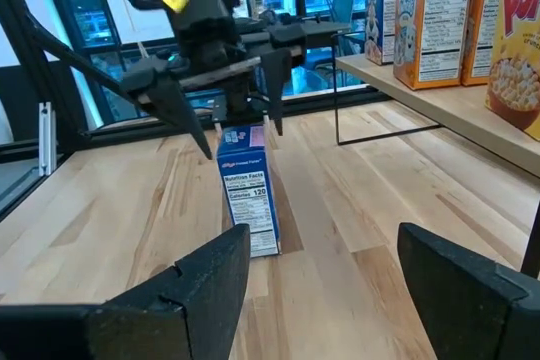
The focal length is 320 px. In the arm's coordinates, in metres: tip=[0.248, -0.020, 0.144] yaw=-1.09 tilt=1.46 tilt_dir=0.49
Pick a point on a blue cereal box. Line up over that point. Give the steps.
Blue cereal box: at (385, 19)
Spot straight below the gripper: below the picture
Error right in the picture ≈ 0.101 m
Error up in the picture ≈ 0.342 m
Picture right, in the arm's axes = (cos(yaw), sin(yaw)) = (cos(-1.09), sin(-1.09)) = (0.462, -0.887)
Picture up, in the arm's axes = (-sin(yaw), cos(yaw)) = (0.887, 0.462)
Move = error right · picture right + error up · picture up = 0.101 · (0.462, -0.887) + 0.342 · (0.887, 0.462) = (0.350, 0.068) m
Target = tip + move = (0.248, -0.020) + (0.350, 0.068) = (0.598, 0.048) m
Length of the move = √(0.350² + 0.068²) = 0.357 m
Lined up to begin with (within 0.02 m)? 0.357 ≥ 0.02, so no
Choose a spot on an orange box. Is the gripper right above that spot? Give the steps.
Orange box: at (429, 19)
Spot straight below the gripper: below the picture
Error right in the picture ≈ 0.104 m
Error up in the picture ≈ 0.205 m
Picture right, in the arm's axes = (cos(yaw), sin(yaw)) = (cos(-1.09), sin(-1.09)) = (0.462, -0.887)
Picture up, in the arm's axes = (-sin(yaw), cos(yaw)) = (0.887, 0.462)
Move = error right · picture right + error up · picture up = 0.104 · (0.462, -0.887) + 0.205 · (0.887, 0.462) = (0.230, 0.002) m
Target = tip + move = (0.248, -0.020) + (0.230, 0.002) = (0.478, -0.018) m
Length of the move = √(0.230² + 0.002²) = 0.230 m
Lined up (within 0.02 m)? 0.230 ≥ 0.02, so no
